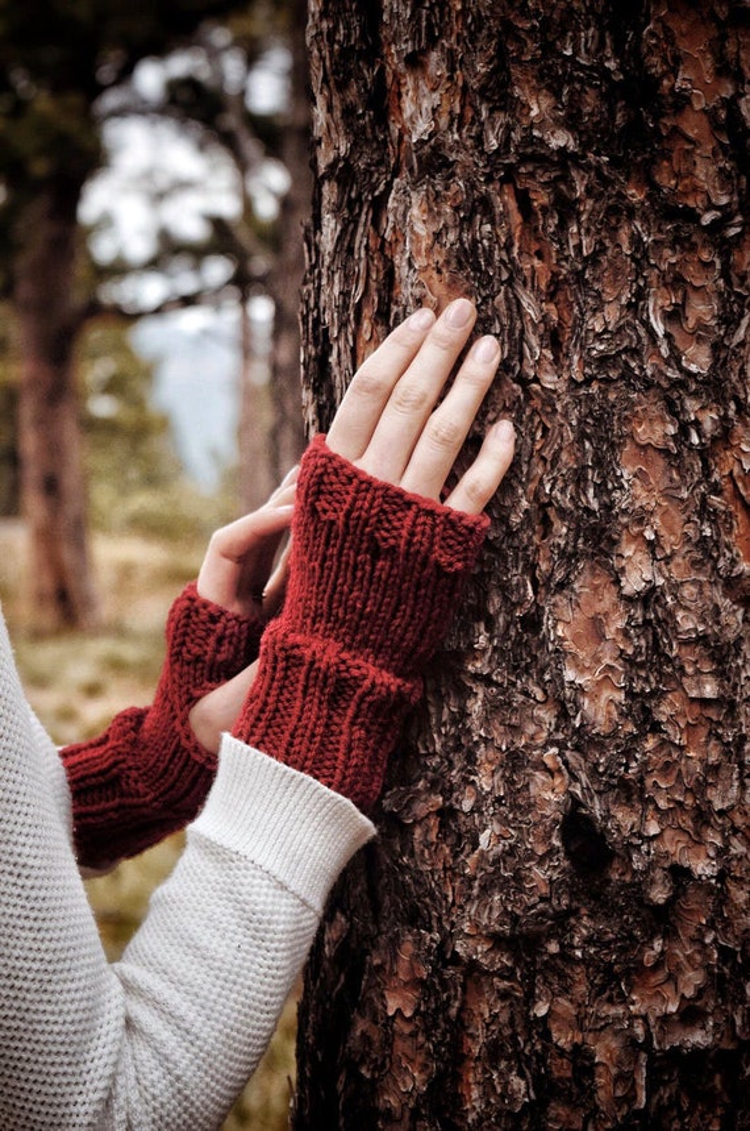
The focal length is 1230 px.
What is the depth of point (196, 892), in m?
0.48
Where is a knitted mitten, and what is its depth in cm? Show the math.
Position in the image: (354, 623)
Edges: (315, 776), (391, 486)
Apparent size = sqrt((391 - 315)**2 + (776 - 486)**2) = 300 px
Real size ~ 12.0 cm
Depth = focal length * real size / apparent size = 1230 * 12.0 / 300 = 49.2 cm
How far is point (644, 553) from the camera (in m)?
0.49
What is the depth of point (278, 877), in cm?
47.7
